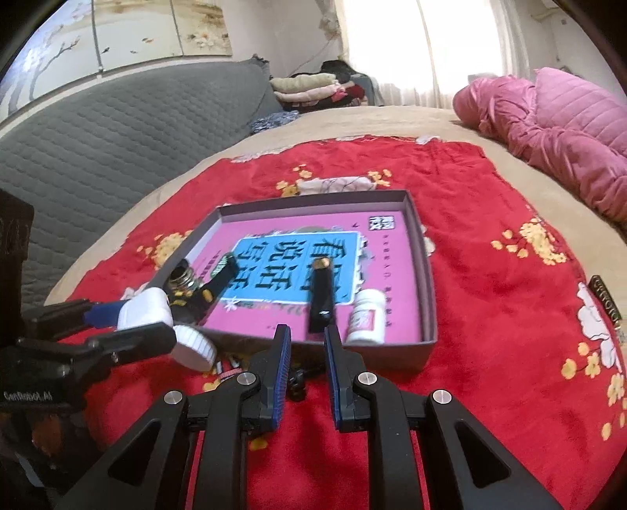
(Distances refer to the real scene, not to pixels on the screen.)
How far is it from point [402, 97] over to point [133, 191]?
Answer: 268.8 cm
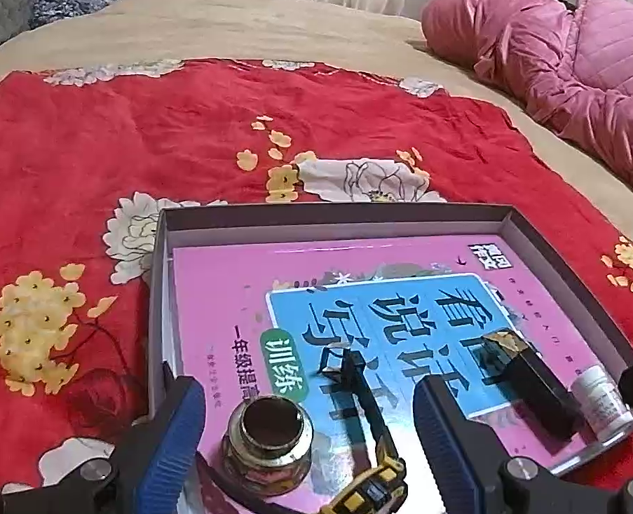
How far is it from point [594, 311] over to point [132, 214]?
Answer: 36.2 cm
